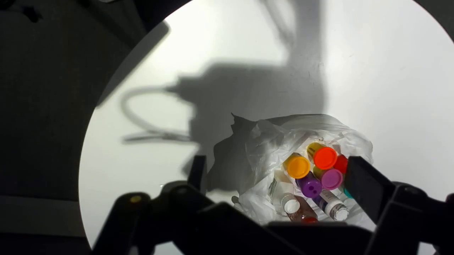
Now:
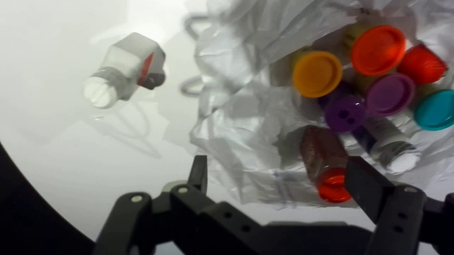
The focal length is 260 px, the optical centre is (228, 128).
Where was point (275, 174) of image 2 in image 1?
hidden
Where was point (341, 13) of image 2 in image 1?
[311, 140]
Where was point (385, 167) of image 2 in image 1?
[333, 217]
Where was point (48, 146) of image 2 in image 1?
hidden
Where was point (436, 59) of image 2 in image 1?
hidden
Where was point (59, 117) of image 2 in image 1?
[133, 184]
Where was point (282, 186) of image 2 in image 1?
hidden
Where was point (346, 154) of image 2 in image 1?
[313, 211]
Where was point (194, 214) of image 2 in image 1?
on the gripper
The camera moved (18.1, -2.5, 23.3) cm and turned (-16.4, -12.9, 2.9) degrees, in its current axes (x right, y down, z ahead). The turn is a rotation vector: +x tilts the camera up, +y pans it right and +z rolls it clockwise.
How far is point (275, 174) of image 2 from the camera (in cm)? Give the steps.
Same point in image 1: hidden, so can't triangulate
Estimated depth ≈ 36.4 cm
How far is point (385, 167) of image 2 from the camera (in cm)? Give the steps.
Same point in image 1: (333, 217)
Lens distortion: small
With the camera's turn undone = (333, 217) rotated by (16.4, 12.9, -2.9) degrees = (404, 138)
Parallax in y = 138 - 167 = -29 px
Pixels from centre = 138 - 128 = 10 px
Depth = (focal length · move down - pixels from centre · move ahead) / parallax = (260 · (-2.5) - 10 · 23.3) / (-29) = (-650 - 233) / (-29) = -883 / (-29) = 30.4 cm
